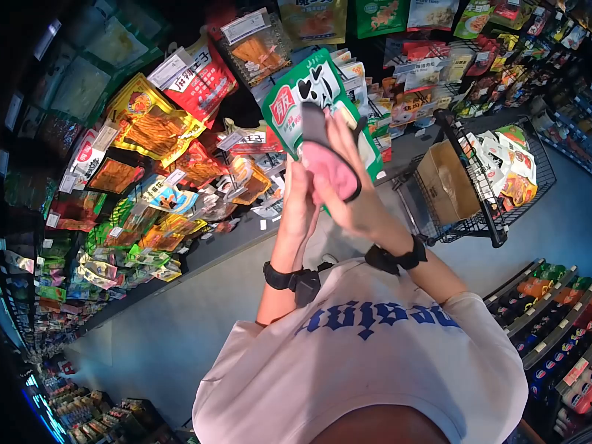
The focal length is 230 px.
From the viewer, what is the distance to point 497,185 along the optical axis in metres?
0.644

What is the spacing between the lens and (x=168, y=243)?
1.177 meters

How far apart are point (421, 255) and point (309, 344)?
0.219 m

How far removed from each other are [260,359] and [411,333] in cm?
19.3

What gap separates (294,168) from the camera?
0.227 metres

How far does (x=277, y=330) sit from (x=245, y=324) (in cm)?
7.5

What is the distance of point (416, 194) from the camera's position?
143.2 centimetres

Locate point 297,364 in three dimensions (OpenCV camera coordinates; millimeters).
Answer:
(-4, 163, 225)

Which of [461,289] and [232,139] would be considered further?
[232,139]

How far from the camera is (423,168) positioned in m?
0.822

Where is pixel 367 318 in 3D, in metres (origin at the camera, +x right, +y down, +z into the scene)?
(0.094, 0.133, 0.280)

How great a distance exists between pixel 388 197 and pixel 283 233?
1339 mm

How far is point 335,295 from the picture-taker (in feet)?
1.273

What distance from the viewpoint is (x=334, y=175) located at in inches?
10.67

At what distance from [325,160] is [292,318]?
0.863ft

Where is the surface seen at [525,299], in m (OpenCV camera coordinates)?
(1.368, 0.482, 0.777)

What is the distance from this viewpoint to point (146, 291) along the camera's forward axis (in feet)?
5.947

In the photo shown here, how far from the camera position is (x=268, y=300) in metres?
0.376

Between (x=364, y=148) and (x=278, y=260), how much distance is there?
22.9cm
